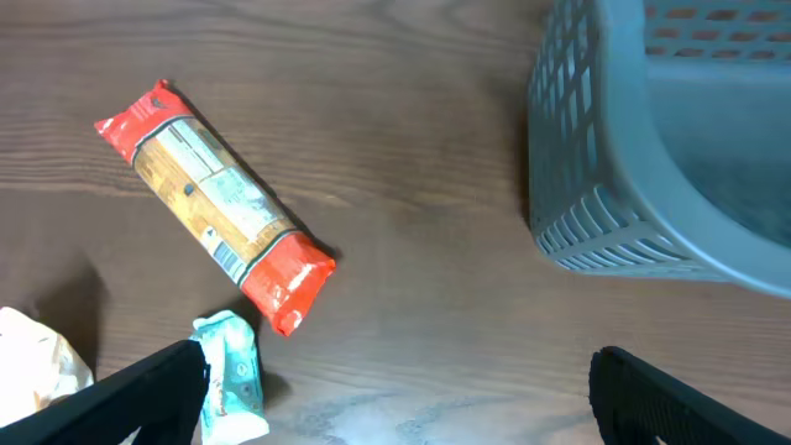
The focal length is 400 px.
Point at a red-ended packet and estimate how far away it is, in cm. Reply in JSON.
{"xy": [270, 258], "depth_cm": 37.6}
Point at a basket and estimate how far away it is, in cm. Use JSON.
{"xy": [660, 92], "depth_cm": 42.9}
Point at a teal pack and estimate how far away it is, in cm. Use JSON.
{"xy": [235, 424], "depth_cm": 32.7}
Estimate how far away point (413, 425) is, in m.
0.38
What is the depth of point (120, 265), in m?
0.42
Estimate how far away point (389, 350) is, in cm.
39.3
